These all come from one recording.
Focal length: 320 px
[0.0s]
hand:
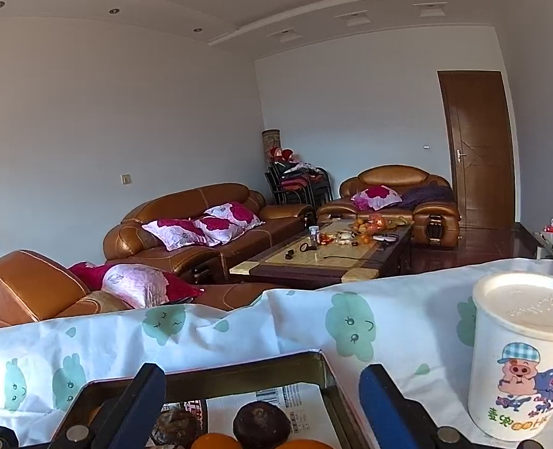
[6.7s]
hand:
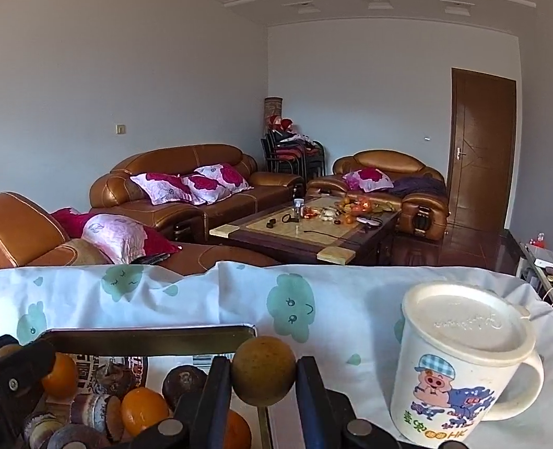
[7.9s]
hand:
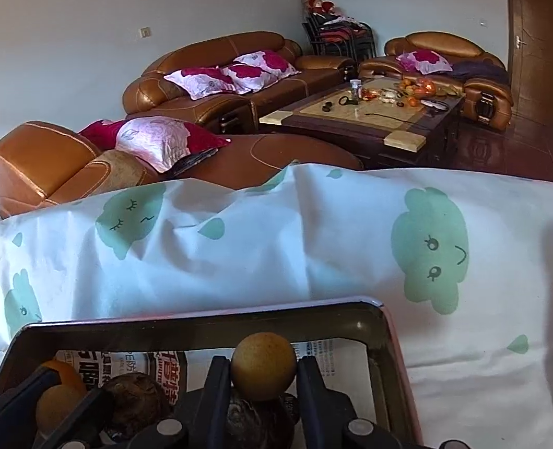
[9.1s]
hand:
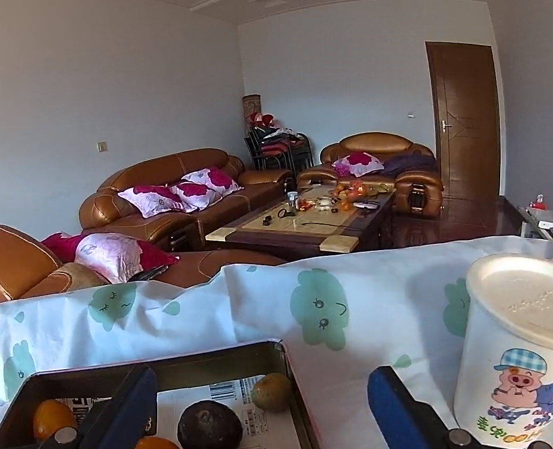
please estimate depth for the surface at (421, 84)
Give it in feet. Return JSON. {"value_ft": 12}
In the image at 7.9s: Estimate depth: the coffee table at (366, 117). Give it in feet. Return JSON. {"value_ft": 5}
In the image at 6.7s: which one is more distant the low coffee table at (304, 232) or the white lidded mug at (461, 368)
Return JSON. {"value": "low coffee table"}
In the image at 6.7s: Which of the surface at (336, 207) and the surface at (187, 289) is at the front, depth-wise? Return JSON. {"value": "surface at (187, 289)"}
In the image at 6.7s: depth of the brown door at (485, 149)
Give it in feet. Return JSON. {"value_ft": 11}
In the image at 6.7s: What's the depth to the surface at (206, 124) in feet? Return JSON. {"value_ft": 12}
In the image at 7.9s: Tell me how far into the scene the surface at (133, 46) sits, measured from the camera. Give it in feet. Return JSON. {"value_ft": 7}
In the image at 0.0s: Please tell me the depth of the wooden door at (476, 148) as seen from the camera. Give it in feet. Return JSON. {"value_ft": 11}
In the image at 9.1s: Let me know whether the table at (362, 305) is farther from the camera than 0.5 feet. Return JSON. {"value": true}
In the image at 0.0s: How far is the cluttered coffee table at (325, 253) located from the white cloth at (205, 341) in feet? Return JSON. {"value_ft": 5}
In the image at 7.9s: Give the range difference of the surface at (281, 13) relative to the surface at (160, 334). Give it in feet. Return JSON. {"value_ft": 10}
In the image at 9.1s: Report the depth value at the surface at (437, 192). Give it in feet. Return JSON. {"value_ft": 9}
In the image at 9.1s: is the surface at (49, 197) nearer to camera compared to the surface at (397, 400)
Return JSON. {"value": false}
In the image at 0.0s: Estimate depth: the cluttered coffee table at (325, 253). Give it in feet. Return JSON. {"value_ft": 6}
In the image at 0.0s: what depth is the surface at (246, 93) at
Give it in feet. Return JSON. {"value_ft": 14}
